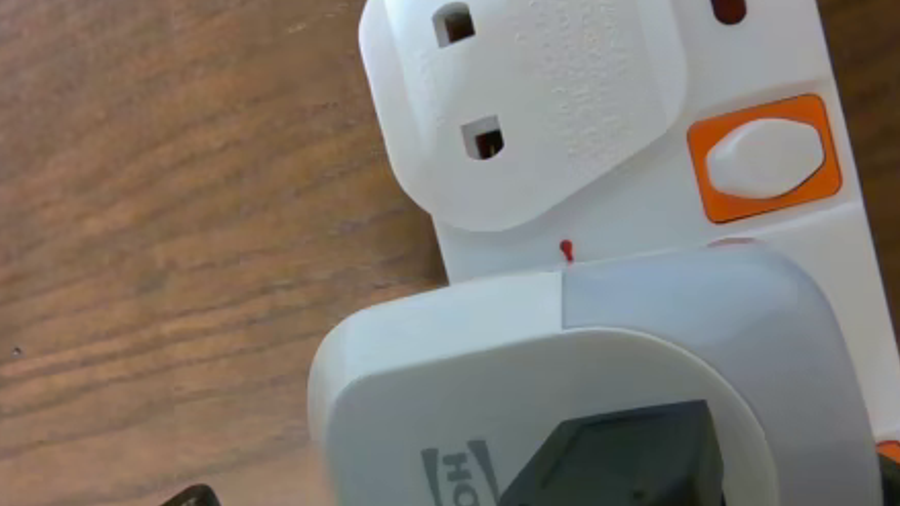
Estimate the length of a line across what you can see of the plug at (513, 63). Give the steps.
Actual size ≈ 4.6 cm
Endpoints: (375, 100), (675, 22)
Apparent size = √((675 - 375)² + (100 - 22)²) = 310 px
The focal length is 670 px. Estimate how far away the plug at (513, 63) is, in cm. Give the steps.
Depth = focal length · actual size / apparent size = 670 · 4.6 / 310 = 9.9 cm
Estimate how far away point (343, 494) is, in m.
0.08
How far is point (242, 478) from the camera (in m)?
0.16
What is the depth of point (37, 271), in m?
0.17
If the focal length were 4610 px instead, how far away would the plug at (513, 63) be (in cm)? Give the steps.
Depth = focal length · actual size / apparent size = 4610 · 4.6 / 310 = 68.4 cm
